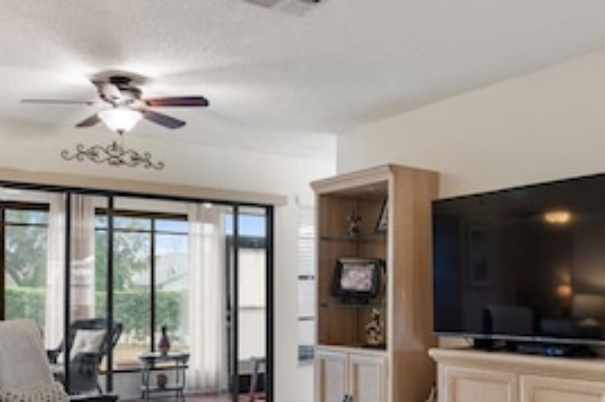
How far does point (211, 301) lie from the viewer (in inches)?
230

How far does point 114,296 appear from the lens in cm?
533

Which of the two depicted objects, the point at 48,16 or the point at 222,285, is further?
the point at 222,285

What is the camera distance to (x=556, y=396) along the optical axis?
326 cm

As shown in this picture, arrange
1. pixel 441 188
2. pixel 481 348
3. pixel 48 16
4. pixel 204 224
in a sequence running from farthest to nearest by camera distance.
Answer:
pixel 204 224, pixel 441 188, pixel 481 348, pixel 48 16

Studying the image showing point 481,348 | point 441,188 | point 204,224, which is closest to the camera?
point 481,348

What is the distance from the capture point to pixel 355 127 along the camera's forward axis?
17.8ft

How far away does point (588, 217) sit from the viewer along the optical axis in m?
3.43

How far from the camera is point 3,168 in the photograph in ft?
16.1

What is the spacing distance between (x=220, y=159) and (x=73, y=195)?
136cm

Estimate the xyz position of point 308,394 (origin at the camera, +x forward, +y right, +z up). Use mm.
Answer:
(6227, 54, -1903)

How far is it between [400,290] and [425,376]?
2.09 feet

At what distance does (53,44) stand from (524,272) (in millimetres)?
2843

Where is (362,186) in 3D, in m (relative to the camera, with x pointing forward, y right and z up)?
(4.75, 0.42, 0.08)

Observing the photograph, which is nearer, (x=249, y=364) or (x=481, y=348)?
(x=481, y=348)

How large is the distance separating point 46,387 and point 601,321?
9.80 ft

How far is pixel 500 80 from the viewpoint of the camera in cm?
433

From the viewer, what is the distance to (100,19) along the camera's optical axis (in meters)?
3.34

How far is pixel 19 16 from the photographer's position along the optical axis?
3281 millimetres

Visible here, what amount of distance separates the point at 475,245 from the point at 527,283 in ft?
1.40

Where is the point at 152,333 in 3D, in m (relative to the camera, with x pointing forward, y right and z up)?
(5.56, -1.31, -1.16)

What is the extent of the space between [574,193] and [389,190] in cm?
129

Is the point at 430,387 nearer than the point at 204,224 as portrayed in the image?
Yes
